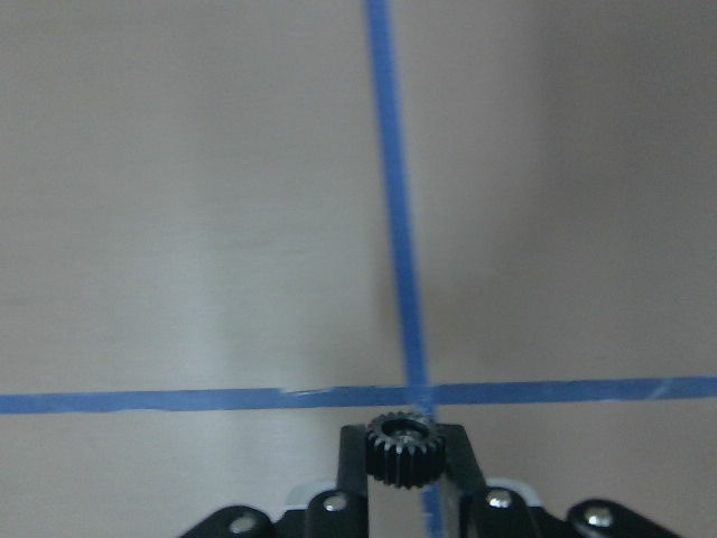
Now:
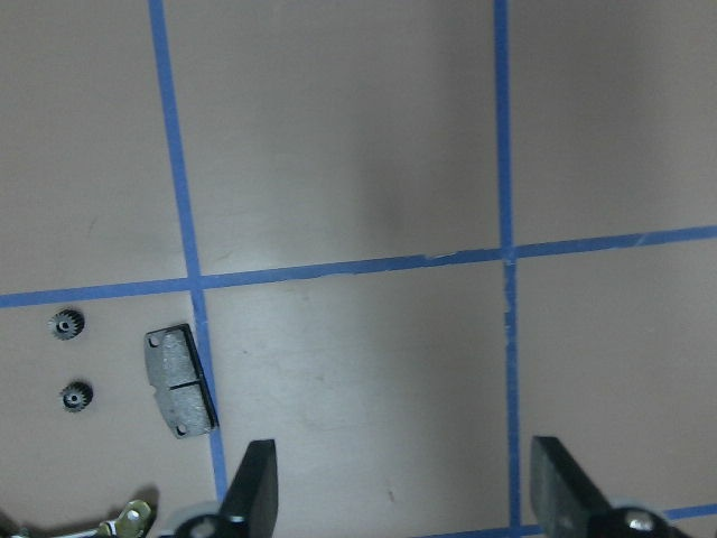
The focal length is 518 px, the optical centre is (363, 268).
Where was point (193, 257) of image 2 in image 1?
out of view
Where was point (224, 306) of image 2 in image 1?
[35, 441]
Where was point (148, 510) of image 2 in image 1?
out of view
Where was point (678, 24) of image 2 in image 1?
out of view
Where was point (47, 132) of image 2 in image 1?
out of view
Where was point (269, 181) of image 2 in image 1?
[100, 237]
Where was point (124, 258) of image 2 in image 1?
out of view
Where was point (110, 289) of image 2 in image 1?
out of view
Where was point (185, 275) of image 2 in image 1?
out of view
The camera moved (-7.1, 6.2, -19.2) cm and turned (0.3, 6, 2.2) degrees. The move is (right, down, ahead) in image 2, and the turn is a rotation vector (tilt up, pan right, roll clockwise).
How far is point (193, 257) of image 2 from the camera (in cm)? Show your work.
In image 1: out of view, so can't triangulate
Depth by eye ≈ 42.4 cm
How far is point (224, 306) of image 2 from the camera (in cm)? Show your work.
In image 1: (35, 441)
Lens distortion: small
With the camera's turn undone = (35, 441) rotated by (-0.3, -6, -2.2) degrees = (-40, 472)
Parallax in x = -40 − 224 = -264 px
Pixels from centre = -40 − 363 = -403 px
Depth = (focal length × move right − pixels from centre × move ahead) ÷ parallax = (518 × (-7.1) − (-403) × (-19.2)) ÷ (-264) = (-3677.8 − 7737.6) ÷ (-264) = -11415.4 ÷ (-264) = 43.2 cm
